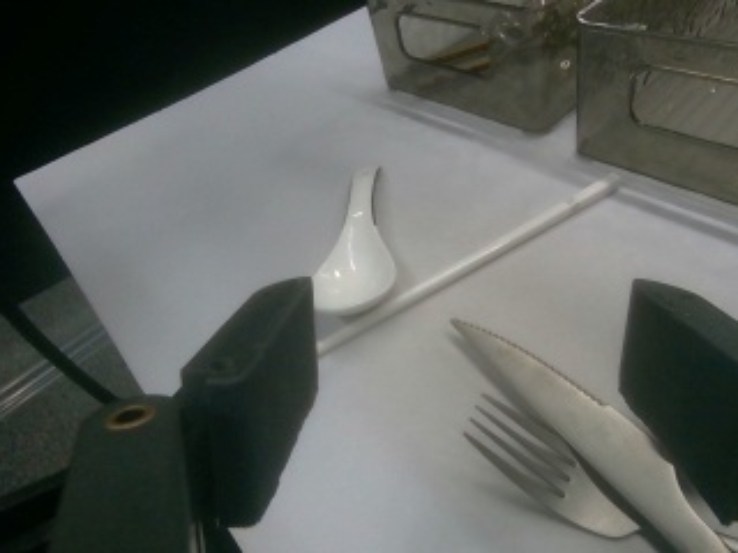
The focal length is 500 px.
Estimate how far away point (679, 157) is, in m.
0.24
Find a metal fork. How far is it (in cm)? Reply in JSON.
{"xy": [559, 482], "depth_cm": 16.8}
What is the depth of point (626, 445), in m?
0.17
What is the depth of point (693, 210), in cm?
24.6
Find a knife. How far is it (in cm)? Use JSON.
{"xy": [596, 429], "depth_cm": 17.2}
